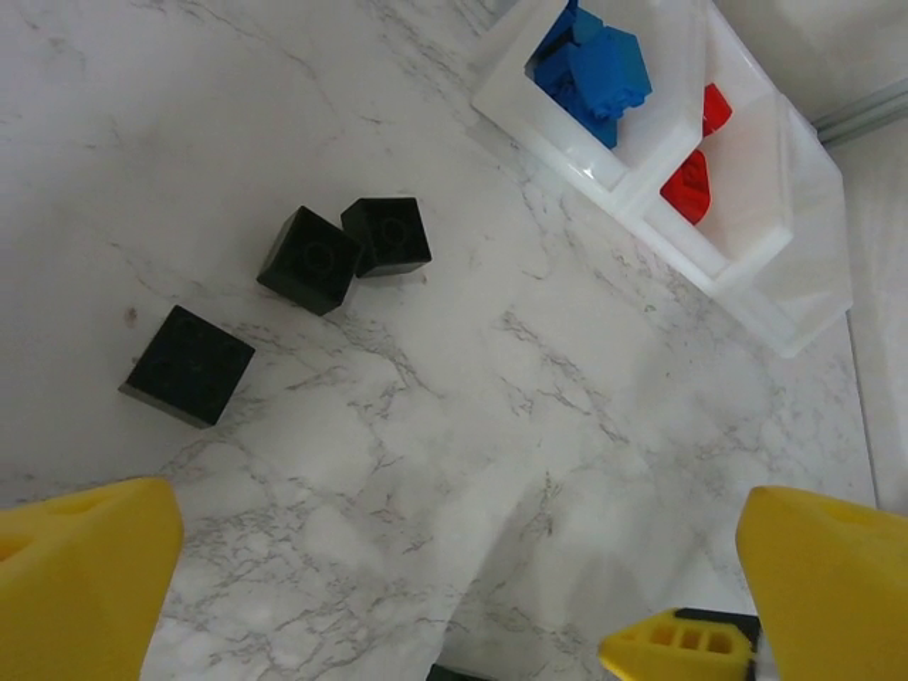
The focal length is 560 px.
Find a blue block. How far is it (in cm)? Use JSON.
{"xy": [610, 74], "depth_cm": 33.0}
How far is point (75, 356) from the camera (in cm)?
18.7
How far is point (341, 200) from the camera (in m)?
0.266
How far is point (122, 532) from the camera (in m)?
0.081
